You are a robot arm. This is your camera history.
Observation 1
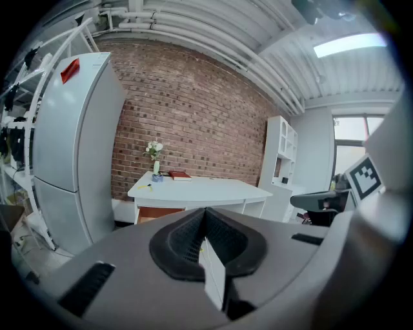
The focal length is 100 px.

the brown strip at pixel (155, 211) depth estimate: 53.3 cm
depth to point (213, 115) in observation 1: 113.8 cm
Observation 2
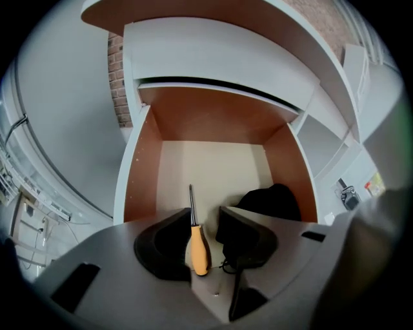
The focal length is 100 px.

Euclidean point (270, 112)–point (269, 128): 4.9 cm
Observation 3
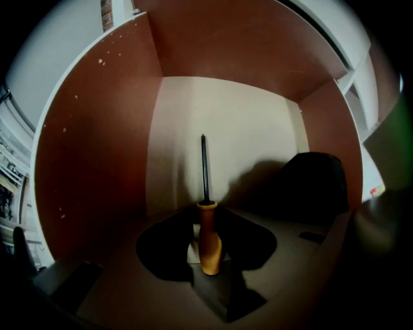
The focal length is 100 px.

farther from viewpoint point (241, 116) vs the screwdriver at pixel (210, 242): point (241, 116)
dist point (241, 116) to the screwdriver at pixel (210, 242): 15.7 cm
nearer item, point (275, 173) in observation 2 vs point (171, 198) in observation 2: point (171, 198) in observation 2
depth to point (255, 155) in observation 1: 154.1 cm
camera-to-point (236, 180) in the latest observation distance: 10.7 cm
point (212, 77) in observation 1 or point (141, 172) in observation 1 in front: point (141, 172) in observation 1
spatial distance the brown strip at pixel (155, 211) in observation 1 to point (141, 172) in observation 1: 54.7 cm
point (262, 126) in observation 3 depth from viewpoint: 11.9 cm
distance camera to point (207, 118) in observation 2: 16.7 cm
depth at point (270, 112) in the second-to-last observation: 14.9 cm
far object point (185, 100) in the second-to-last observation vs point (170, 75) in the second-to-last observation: point (185, 100) in the second-to-last observation
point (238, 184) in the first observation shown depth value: 109.3 cm
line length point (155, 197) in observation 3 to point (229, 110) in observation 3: 13.9 cm
